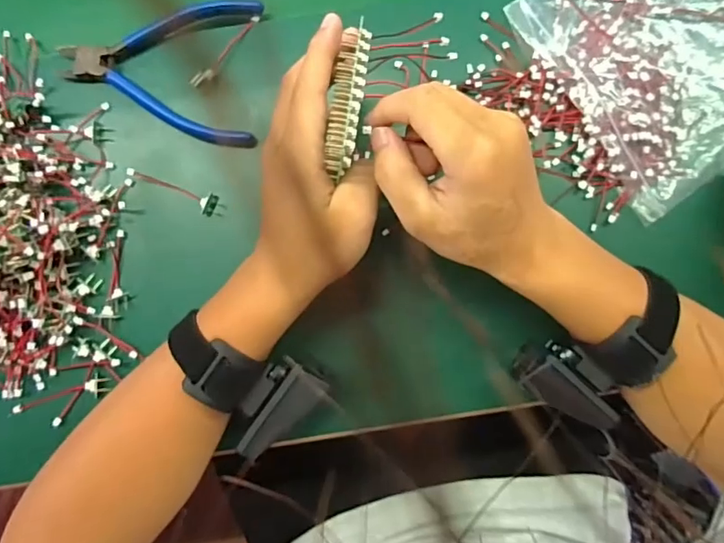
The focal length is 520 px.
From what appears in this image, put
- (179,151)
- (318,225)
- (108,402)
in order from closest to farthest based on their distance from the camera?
(318,225)
(108,402)
(179,151)

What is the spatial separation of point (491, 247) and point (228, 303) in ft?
0.505

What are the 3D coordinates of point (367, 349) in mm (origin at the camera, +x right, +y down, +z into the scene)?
(5, 56, 372)

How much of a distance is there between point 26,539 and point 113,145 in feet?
0.829

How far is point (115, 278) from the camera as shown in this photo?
1.217ft

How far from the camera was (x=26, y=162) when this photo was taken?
1.166ft

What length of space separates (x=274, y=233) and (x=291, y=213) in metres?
0.016

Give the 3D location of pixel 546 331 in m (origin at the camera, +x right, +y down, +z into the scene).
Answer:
(0.120, 0.039, 0.331)

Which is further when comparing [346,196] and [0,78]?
[0,78]

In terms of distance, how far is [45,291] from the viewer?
0.356 metres

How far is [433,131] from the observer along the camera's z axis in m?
0.245

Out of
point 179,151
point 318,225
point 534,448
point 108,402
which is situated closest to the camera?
point 318,225

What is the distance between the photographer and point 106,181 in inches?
14.67

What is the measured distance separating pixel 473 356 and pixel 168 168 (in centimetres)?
25.2

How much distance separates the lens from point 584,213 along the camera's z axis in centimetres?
35.2

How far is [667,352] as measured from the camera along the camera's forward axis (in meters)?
0.276

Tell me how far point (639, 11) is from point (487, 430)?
38.6cm

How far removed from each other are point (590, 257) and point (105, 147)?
333mm

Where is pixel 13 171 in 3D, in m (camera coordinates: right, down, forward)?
(-0.227, -0.065, 0.351)

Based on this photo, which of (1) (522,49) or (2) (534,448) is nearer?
(1) (522,49)

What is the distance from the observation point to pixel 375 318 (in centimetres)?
37.2

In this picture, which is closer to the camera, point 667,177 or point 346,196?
point 346,196

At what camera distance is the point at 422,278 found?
1.198 ft
